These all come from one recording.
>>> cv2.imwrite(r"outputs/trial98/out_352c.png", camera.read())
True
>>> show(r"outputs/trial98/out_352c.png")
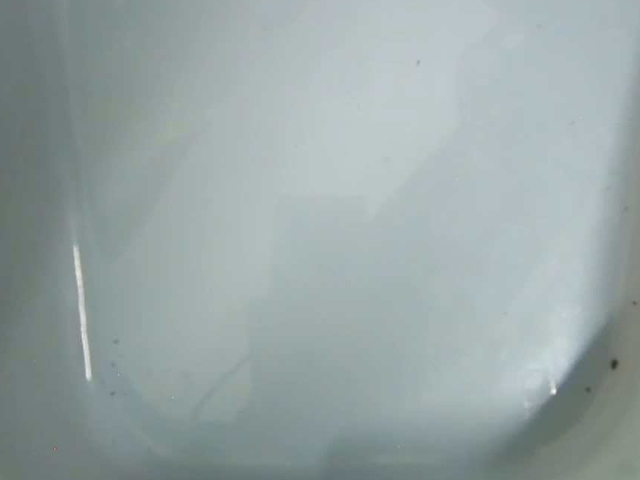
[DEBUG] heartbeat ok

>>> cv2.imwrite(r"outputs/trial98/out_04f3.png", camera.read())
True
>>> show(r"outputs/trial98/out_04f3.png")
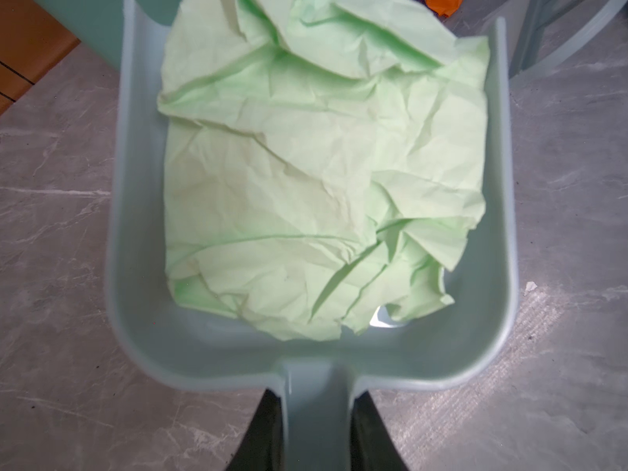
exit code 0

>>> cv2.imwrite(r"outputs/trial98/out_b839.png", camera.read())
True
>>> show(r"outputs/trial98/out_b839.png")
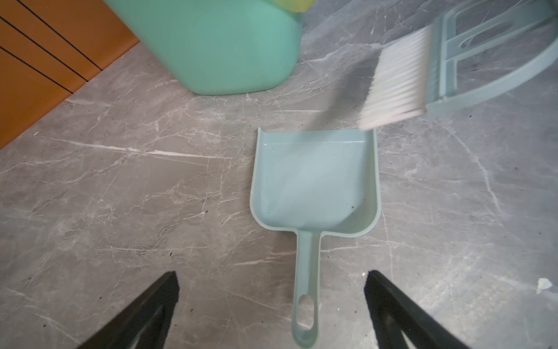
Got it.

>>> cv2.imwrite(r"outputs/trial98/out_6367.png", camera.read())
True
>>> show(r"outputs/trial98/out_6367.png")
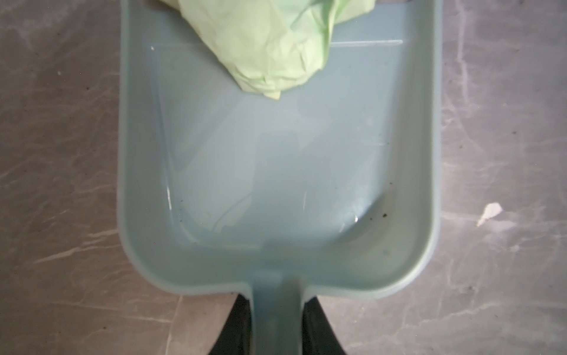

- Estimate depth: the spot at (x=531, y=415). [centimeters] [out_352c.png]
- Approximately 9.3cm.
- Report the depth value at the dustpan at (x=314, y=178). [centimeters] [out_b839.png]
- 21.4cm, roughly.
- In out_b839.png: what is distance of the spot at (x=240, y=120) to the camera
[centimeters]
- It's about 26.1cm away.
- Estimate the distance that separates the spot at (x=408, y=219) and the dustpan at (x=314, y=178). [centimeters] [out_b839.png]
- I'd say 9.4cm.
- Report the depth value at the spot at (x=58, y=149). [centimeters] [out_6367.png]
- Close to 10.7cm.
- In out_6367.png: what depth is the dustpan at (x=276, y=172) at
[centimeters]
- It's about 9.6cm away.
